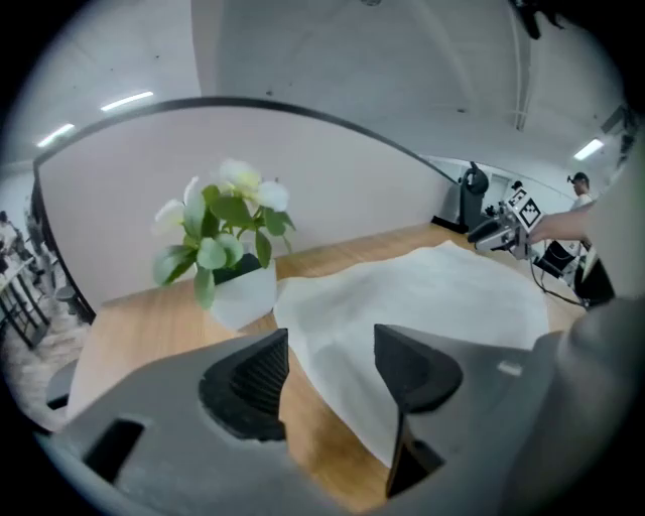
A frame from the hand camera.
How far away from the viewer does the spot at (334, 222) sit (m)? The depth is 0.320 m.
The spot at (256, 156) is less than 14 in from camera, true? Yes
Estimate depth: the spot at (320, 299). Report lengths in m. It's roughly 0.182 m from the lens.
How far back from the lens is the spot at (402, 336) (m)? It's about 0.068 m away.
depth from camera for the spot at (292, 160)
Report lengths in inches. 8.3 in from the camera.
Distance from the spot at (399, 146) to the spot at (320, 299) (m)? It's about 0.414 m.
